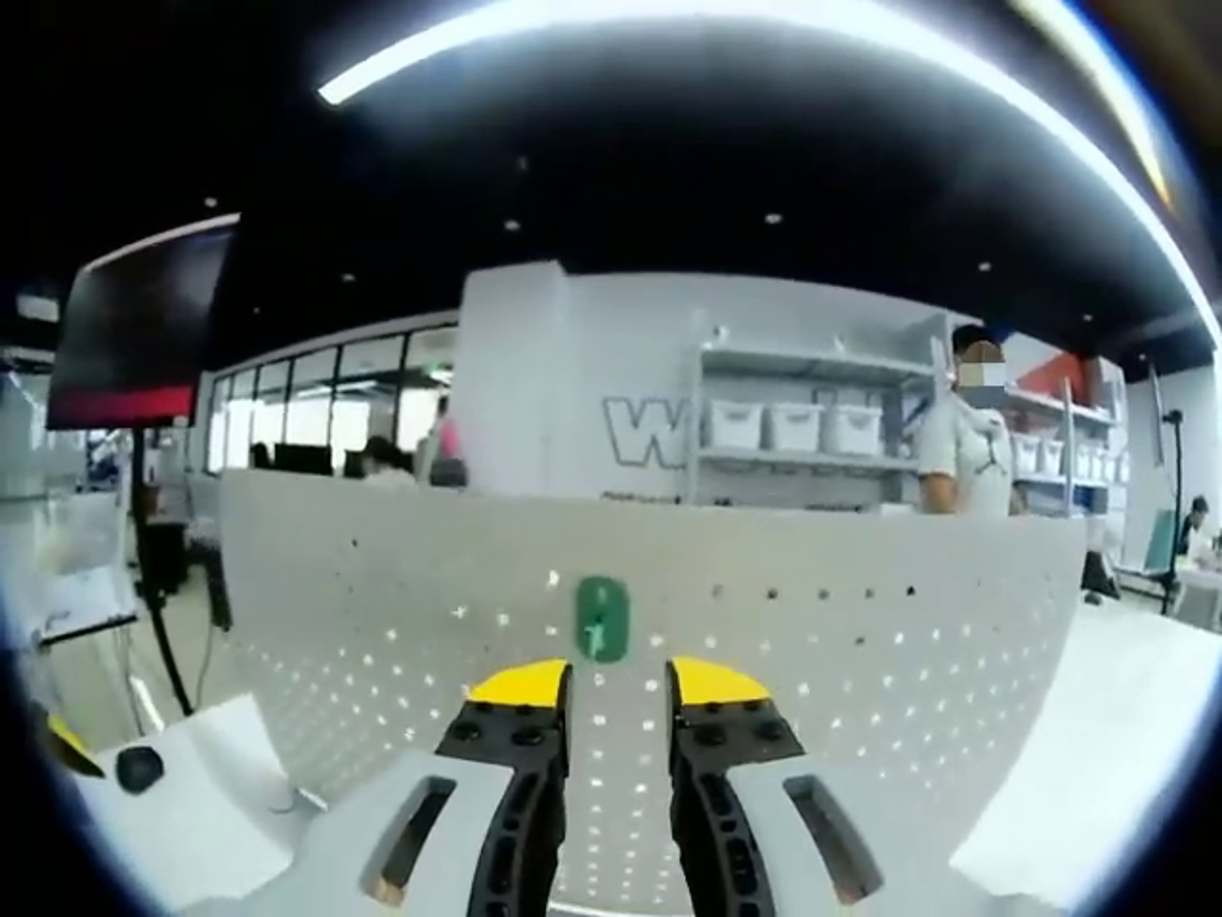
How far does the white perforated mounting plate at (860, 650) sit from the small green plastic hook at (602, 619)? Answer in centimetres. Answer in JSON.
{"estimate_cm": 13}
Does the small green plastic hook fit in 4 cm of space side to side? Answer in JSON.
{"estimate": true}
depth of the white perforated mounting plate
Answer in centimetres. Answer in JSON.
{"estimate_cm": 16}
